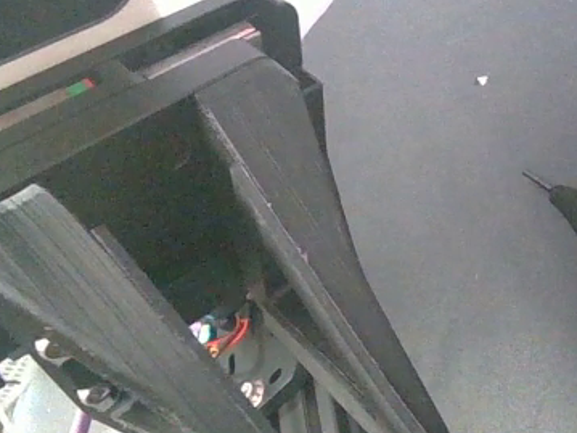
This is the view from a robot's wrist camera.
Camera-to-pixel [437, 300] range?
10.8 inches.

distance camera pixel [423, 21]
15.8 inches.

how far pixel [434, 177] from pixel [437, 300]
2.8 inches.

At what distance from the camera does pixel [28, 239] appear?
4.1 inches.

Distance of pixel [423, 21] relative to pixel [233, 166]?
12.6 inches.

